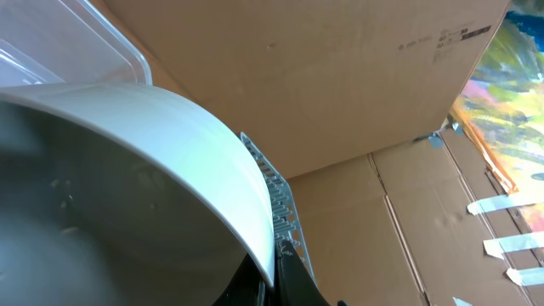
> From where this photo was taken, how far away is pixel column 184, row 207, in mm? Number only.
130
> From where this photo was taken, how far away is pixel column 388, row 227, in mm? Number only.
1157
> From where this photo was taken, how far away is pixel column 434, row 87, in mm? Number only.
887
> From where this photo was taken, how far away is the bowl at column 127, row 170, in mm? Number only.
125
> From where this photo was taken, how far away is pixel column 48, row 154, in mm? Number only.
106
